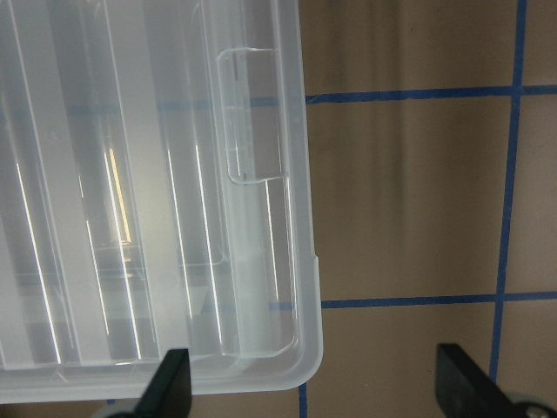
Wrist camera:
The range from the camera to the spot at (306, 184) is 27.4 centimeters.
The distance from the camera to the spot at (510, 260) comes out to 47.4 centimeters.
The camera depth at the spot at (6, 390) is 30.4 centimeters.
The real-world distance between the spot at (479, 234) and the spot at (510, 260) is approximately 5.1 centimeters.
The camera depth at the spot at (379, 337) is 49.7 centimeters.
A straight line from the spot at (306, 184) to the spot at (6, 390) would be 27.5 centimeters long.
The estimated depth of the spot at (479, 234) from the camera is 46.7 centimeters.
